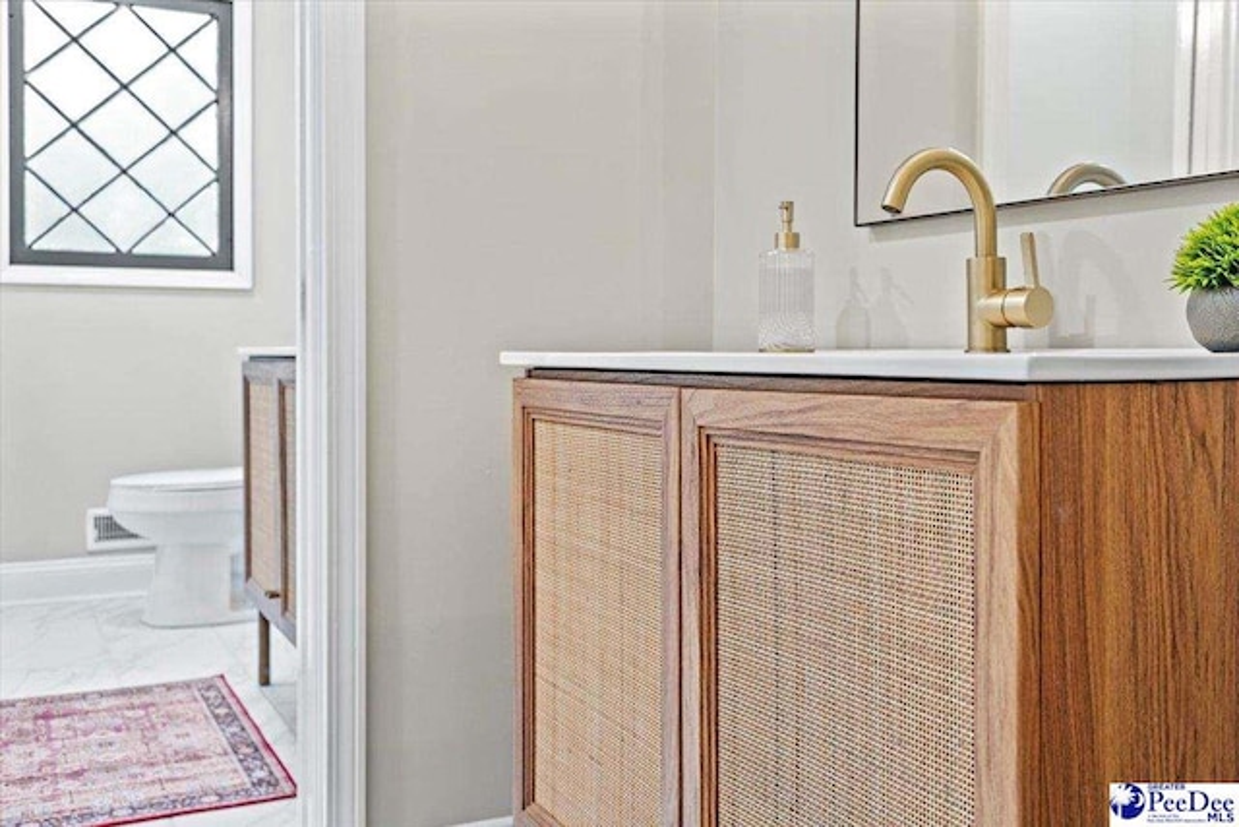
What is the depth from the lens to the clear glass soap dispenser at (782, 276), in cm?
177.6
